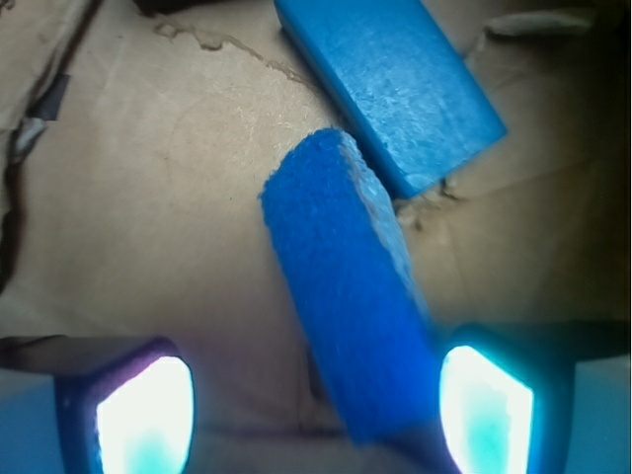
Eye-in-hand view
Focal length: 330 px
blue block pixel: (395, 83)
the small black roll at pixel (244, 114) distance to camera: can't see any small black roll
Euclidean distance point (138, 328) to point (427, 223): 99 millimeters
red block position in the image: not in this picture
